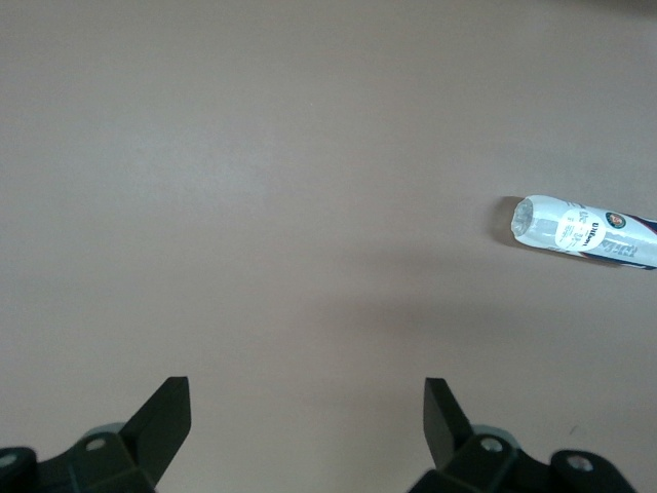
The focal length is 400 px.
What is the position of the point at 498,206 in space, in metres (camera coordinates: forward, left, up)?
(0.621, -0.261, 0.069)

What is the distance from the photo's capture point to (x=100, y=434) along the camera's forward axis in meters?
0.108

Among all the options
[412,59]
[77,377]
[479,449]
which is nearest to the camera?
[479,449]

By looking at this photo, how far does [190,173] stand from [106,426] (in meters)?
0.432

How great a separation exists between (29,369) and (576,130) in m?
0.941

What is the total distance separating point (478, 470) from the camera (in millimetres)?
95

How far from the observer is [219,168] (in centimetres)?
60.5

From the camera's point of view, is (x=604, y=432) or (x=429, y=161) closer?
(x=429, y=161)

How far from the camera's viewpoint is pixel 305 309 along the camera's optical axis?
631 mm

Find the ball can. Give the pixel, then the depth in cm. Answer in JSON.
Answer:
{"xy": [585, 231], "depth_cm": 54.9}

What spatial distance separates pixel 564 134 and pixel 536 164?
6.3 centimetres

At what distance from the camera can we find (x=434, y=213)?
2.032 ft

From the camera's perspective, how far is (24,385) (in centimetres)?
63.3

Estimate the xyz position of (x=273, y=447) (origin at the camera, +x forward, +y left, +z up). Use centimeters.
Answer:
(65.5, 9.6, -32.5)

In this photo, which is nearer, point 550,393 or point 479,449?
point 479,449

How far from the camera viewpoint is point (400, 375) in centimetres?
64.6

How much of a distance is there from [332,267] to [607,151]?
467 mm

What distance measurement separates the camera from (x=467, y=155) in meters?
0.611
